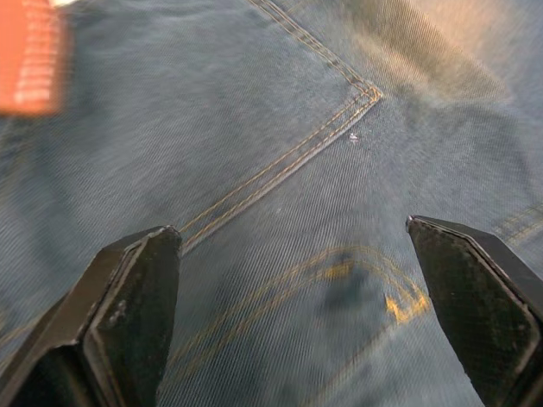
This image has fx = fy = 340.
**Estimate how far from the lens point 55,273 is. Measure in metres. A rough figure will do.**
Its depth is about 0.11m.

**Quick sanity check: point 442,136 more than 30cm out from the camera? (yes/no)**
no

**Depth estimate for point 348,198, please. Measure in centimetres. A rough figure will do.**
15cm or so.

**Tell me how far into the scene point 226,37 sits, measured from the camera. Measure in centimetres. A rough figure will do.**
The depth is 18cm.

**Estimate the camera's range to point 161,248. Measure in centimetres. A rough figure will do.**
It's 9cm away.

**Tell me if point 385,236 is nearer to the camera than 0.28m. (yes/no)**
yes

